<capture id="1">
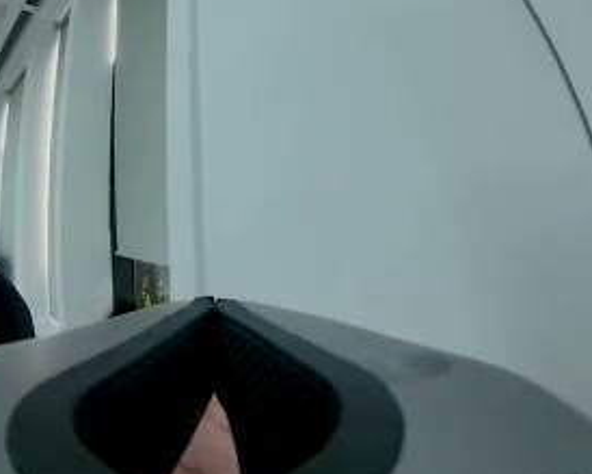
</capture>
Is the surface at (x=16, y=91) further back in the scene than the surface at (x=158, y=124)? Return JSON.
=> {"answer": true}
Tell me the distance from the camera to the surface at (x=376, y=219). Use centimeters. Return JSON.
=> {"answer_cm": 52.4}
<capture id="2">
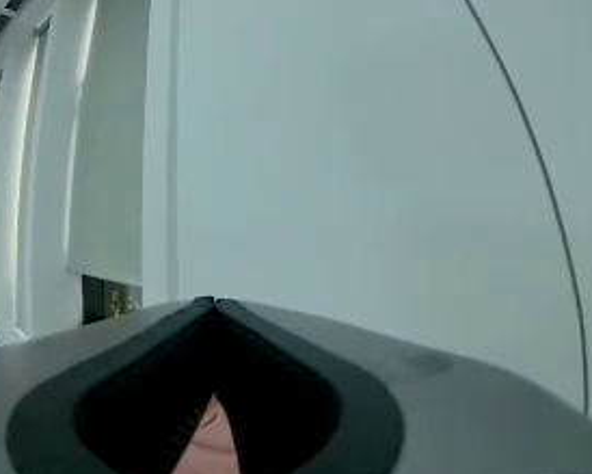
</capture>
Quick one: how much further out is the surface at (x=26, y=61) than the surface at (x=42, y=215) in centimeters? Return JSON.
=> {"answer_cm": 46.4}
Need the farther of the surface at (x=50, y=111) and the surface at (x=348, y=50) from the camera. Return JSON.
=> {"answer": "surface at (x=50, y=111)"}
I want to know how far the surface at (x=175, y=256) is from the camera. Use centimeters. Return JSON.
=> {"answer_cm": 74.1}
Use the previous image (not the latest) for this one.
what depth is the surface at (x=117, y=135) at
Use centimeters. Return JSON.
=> {"answer_cm": 130.9}
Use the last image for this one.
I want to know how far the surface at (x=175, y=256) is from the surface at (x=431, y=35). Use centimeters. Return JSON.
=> {"answer_cm": 68.1}
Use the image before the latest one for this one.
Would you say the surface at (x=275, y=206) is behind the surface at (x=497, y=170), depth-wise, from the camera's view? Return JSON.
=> {"answer": true}
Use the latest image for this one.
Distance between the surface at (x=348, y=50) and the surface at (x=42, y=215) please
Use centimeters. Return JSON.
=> {"answer_cm": 138.0}
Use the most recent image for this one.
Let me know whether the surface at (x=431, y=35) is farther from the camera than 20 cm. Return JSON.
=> {"answer": true}
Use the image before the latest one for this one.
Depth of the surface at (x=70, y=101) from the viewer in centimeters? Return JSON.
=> {"answer_cm": 114.4}
